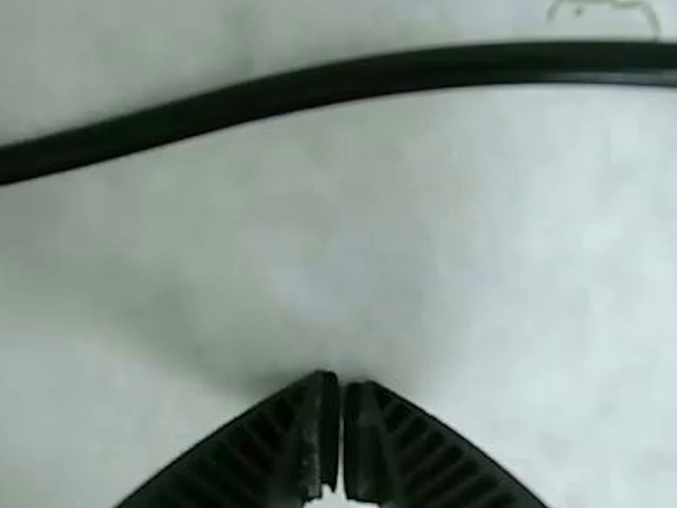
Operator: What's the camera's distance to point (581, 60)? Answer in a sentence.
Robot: I'd estimate 9.4 cm.
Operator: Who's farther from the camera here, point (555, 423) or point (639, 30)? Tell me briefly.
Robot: Point (555, 423), I'd say.
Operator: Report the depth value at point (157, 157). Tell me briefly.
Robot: Roughly 10.7 cm from the viewpoint.
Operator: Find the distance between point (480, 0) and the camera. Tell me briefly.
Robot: 9.5 cm or so.
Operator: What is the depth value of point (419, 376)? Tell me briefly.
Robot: Somewhere near 11.8 cm.
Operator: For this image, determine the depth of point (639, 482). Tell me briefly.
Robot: Approximately 12.4 cm.
